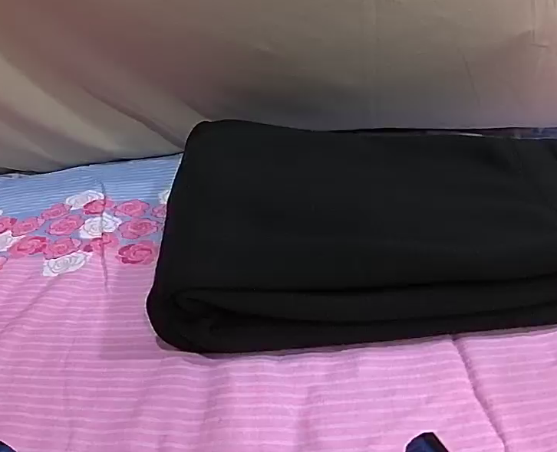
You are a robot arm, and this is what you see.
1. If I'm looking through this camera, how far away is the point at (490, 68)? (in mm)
375
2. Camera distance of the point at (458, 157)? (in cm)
31.6
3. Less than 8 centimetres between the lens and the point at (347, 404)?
Nope.
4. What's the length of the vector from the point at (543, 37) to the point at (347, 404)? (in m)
0.369
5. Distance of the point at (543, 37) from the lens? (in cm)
35.4
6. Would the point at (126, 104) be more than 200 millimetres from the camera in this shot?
Yep.
